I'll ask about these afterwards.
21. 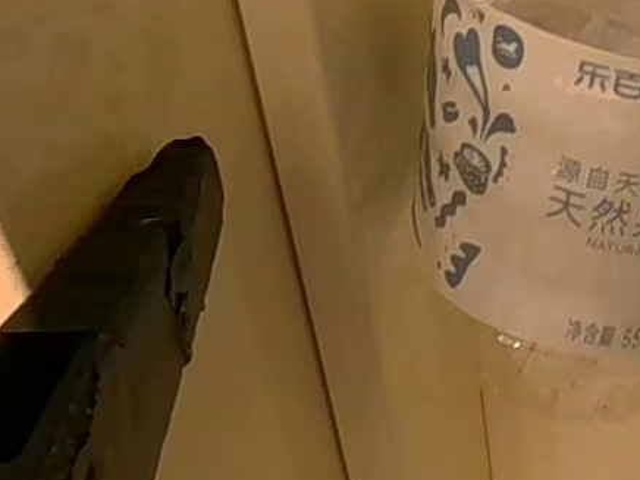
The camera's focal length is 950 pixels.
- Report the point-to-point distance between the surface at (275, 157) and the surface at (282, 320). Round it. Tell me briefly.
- The distance is about 0.03 meters.
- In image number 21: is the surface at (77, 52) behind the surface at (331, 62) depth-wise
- No
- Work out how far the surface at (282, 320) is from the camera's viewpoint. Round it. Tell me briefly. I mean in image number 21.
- That's 0.18 meters.
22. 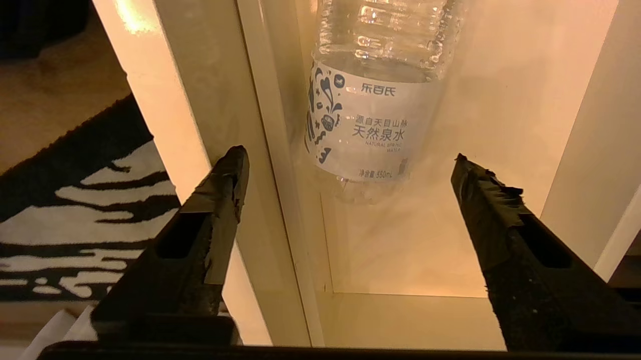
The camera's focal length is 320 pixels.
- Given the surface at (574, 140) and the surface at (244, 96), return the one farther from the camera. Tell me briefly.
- The surface at (574, 140) is further away.
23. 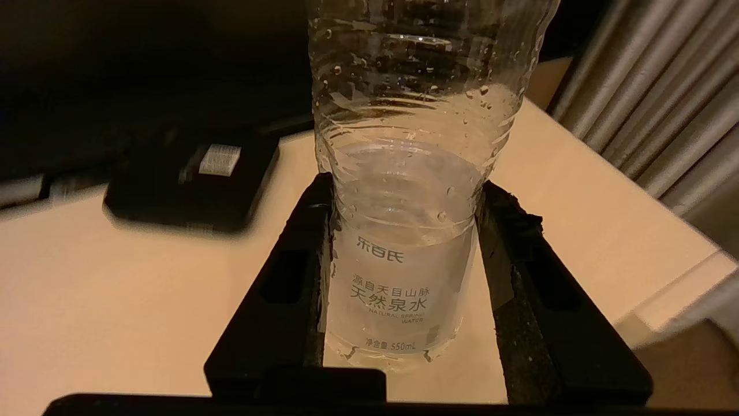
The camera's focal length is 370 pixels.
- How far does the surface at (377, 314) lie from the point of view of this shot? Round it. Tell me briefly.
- Maybe 0.13 meters.
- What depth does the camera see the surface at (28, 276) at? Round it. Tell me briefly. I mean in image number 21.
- That's 0.11 meters.
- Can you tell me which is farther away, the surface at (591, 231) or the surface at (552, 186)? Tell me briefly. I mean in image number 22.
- The surface at (552, 186).
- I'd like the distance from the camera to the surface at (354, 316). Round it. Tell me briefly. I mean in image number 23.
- That's 0.14 meters.
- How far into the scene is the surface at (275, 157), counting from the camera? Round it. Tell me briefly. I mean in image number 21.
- I'd say 0.17 meters.
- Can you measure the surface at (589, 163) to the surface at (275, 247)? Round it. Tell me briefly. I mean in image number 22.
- approx 0.24 meters
